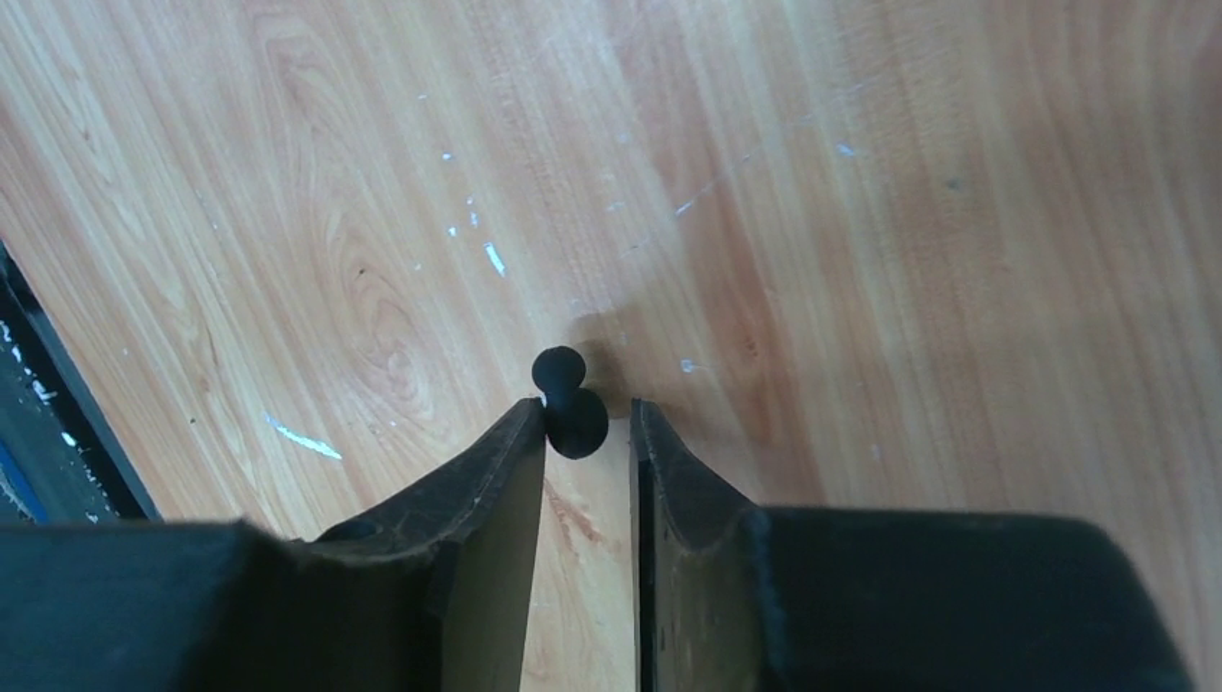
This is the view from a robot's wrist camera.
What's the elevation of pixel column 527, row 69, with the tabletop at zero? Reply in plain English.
It's 0 millimetres up.
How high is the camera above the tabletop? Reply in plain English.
It's 129 millimetres up.
